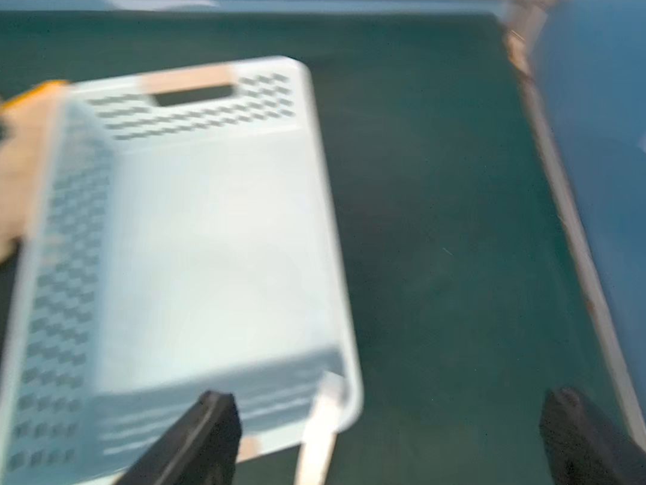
### Could you estimate how far pixel 218,219 is from the camera, in metres?
about 0.414 m

### Say the depth of pixel 272,439. I need it in metres.
about 0.272 m

### What's the camera depth reading for pixel 543,176, in metres?
about 0.412 m

### Depth of pixel 373,274 from the viewer, in metres?
about 0.383 m

### Report the point-to-point distance between pixel 373,274 and pixel 272,439. I need it in metres.
about 0.160 m

### What's the distance to pixel 458,252 from the camera position, in metres?
about 0.385 m

